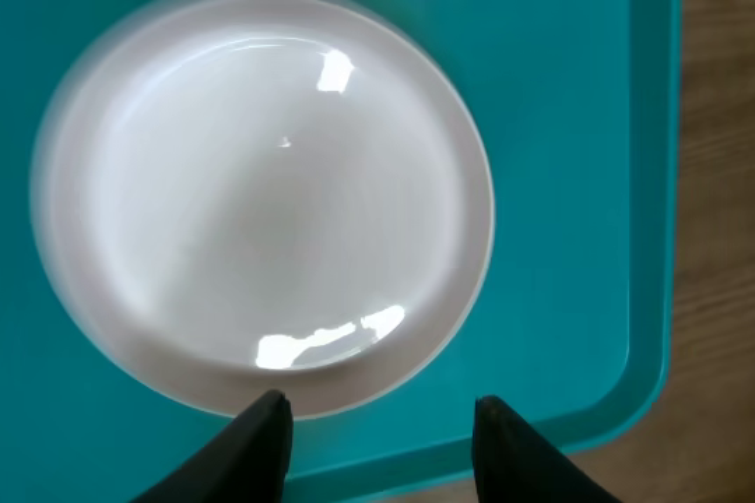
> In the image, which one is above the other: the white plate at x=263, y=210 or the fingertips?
The white plate at x=263, y=210 appears above the fingertips in the image.
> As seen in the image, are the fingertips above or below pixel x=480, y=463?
In the image, the fingertips are above pixel x=480, y=463.
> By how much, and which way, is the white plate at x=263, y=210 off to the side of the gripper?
Just about 55mm left.
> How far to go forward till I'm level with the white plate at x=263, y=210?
About 124mm, forward only.
